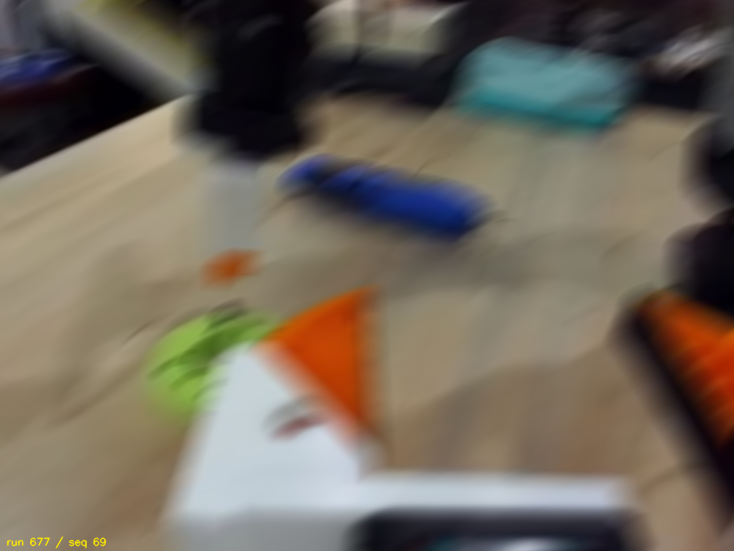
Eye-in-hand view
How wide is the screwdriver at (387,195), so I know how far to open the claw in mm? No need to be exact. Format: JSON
{"answer_mm": 45}
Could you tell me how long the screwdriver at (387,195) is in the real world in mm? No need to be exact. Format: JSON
{"answer_mm": 216}
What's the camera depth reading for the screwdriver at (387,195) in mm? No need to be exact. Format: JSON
{"answer_mm": 542}
